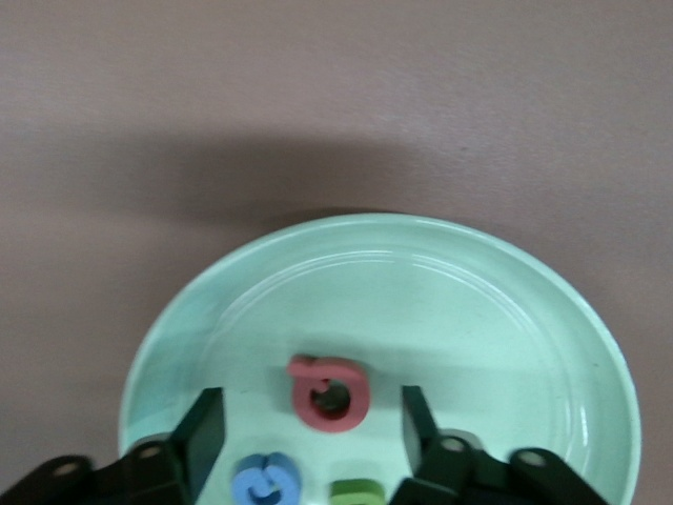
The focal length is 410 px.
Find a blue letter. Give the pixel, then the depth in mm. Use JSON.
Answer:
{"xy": [265, 483], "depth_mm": 178}

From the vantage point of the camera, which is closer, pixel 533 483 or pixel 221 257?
pixel 533 483

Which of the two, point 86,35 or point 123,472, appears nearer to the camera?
point 123,472

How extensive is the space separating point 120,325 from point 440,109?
157 millimetres

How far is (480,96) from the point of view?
14.7 cm

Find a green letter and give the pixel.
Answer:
(358, 490)

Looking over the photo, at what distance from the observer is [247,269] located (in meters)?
0.149

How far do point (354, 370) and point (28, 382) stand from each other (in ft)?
0.478

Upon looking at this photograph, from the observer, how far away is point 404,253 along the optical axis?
154mm

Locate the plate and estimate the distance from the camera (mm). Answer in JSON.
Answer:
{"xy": [505, 285], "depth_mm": 153}

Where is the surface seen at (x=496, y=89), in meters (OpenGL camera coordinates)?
(0.057, 0.060, -0.147)

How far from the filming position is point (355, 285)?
0.530 feet

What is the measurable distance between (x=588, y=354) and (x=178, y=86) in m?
0.182

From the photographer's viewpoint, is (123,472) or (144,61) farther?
(144,61)

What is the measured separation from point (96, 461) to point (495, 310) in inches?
7.59

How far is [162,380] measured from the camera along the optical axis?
6.36 inches

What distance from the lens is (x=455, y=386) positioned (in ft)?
0.558

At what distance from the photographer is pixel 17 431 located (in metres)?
0.186

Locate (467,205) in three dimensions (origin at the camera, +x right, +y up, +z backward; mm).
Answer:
(49, 19, -157)

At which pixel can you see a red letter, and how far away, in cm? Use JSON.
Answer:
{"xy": [328, 392], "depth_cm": 17.3}

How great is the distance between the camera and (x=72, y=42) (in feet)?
0.483
